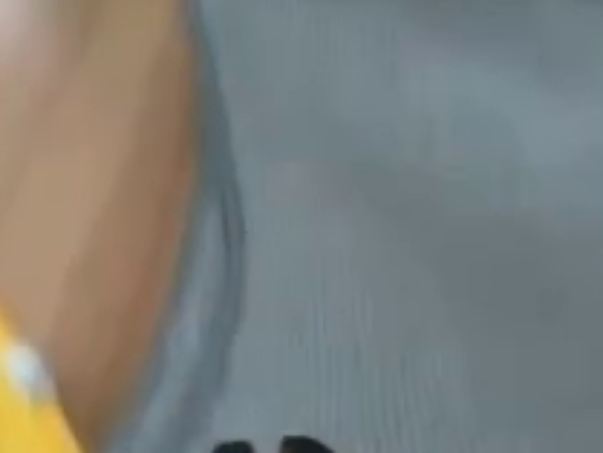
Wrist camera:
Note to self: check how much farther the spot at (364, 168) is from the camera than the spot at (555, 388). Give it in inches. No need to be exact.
approx. 2 inches
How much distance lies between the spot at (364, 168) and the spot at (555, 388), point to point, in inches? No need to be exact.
approx. 3 inches
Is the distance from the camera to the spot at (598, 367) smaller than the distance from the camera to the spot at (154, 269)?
yep
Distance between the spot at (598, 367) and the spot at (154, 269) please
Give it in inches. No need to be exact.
approx. 4 inches
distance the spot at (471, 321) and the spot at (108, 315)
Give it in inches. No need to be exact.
approx. 3 inches
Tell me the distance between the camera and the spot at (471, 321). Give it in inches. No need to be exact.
approx. 7 inches
